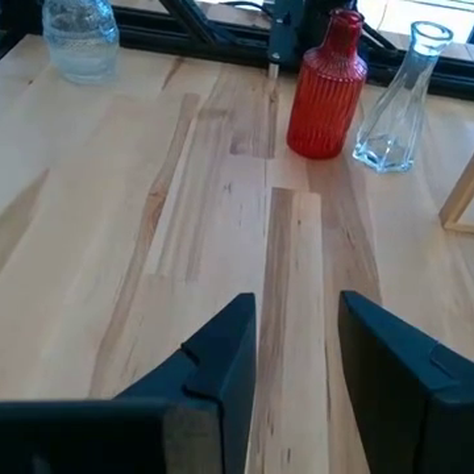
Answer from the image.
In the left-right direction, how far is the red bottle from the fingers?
5.3 centimetres right to line up with the red bottle.
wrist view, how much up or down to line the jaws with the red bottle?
Shift 6.2 centimetres up to line up.
